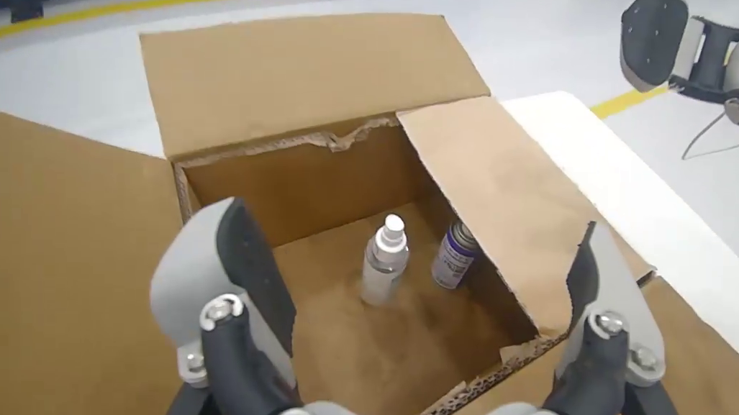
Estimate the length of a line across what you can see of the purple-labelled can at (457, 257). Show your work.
Real size ≈ 3.6 cm
Edge pixels: (440, 246), (470, 265)
Size in the image = √((470 - 440)² + (265 - 246)²) = 36 px
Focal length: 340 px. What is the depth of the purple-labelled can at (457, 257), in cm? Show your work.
Depth = focal length × real size / size in the image = 340 × 3.6 / 36 = 34.0 cm
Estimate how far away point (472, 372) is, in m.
0.346
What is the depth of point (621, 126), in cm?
175.3
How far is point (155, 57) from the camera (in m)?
0.265
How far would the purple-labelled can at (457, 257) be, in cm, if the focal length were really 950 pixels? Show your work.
Depth = focal length × real size / size in the image = 950 × 3.6 / 36 = 95.0 cm
